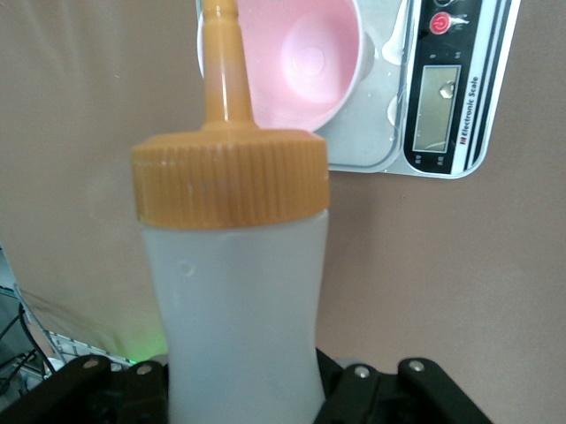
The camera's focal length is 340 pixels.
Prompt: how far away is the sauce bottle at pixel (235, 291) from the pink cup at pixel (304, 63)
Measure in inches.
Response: 7.5 in.

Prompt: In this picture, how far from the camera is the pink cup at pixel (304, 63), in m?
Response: 0.227 m.

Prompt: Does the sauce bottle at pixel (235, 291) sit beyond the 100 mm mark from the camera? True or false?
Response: False.

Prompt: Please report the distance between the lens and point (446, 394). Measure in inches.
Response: 3.6 in.

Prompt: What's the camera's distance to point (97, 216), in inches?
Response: 16.3 in.

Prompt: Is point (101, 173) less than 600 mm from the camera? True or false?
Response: True.

